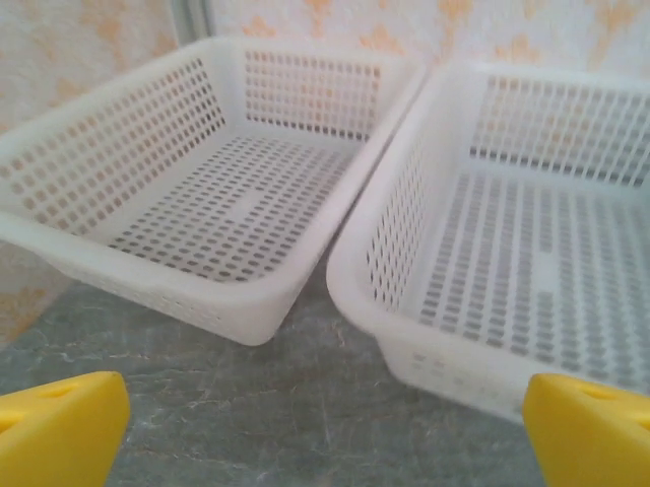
What is the distance that the fingertips are from the white basket seen at (491, 258) (m)?
0.276 m.
